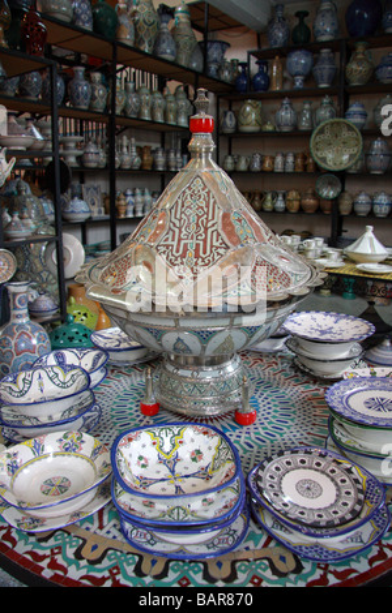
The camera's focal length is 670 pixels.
(1) Tell which is farther away: the decorated ceramic bowl near (x=179, y=506) or the blue and white plate near (x=328, y=326).
Solution: blue and white plate
(2) The small ceramic bowl near (x=174, y=461): how long (m)? Number only.
Solution: 0.26
(3) Which spans more at its longest, the decorated ceramic bowl near (x=179, y=506) or the blue and white plate near (x=328, y=326)?
Solution: blue and white plate
